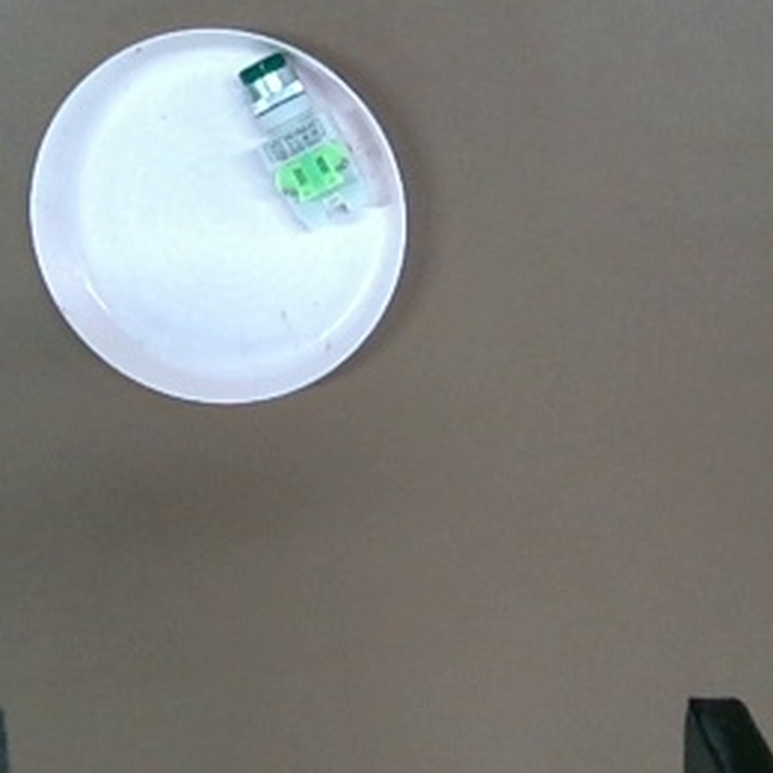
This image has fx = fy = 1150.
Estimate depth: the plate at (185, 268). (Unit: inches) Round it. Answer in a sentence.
The plate at (185, 268) has a depth from the camera of 23 inches.

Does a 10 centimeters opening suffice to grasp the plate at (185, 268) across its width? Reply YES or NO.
NO.

